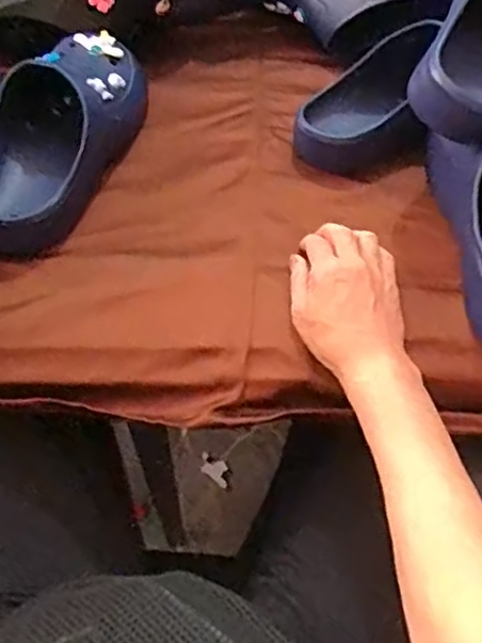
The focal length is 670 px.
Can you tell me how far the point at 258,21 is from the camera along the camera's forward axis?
812 mm

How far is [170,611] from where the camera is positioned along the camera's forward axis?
1.277ft

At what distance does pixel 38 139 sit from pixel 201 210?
187mm

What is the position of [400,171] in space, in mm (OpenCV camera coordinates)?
(150, -142, 627)

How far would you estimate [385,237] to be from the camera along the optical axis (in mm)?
569

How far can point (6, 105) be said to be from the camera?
624 millimetres

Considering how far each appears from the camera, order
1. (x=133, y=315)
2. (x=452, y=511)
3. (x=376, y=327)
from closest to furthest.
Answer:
(x=452, y=511) → (x=376, y=327) → (x=133, y=315)

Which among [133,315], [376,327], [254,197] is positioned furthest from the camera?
[254,197]

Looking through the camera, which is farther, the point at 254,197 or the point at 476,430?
the point at 254,197

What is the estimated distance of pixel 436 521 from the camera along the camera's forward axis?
0.387 m

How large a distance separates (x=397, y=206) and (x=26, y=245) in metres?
0.327

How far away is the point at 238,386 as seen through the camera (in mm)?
492

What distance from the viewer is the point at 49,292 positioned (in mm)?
534

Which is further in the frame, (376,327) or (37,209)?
(37,209)

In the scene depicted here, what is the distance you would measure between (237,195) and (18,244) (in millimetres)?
195

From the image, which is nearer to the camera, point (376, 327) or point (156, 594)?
point (156, 594)

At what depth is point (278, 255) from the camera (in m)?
0.541

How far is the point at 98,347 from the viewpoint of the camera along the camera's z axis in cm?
50.1

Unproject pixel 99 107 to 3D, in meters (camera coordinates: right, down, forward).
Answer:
(-0.132, -0.201, 0.603)

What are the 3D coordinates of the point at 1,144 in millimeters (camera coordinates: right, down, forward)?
(-226, -167, 606)

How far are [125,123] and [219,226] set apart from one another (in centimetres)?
16.2

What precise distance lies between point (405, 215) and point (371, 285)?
0.130 meters

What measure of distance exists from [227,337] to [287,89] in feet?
1.114
